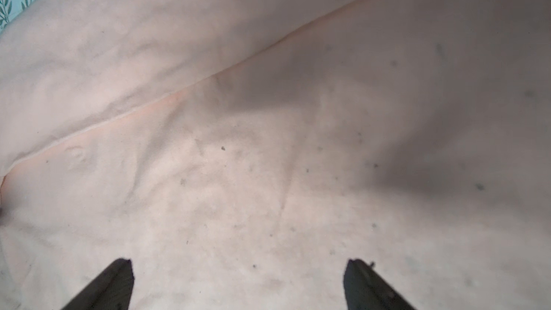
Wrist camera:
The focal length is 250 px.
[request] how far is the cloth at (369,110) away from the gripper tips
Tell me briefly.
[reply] Something like 3 inches.
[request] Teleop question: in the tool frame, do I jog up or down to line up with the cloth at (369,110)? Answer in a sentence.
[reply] It's up.
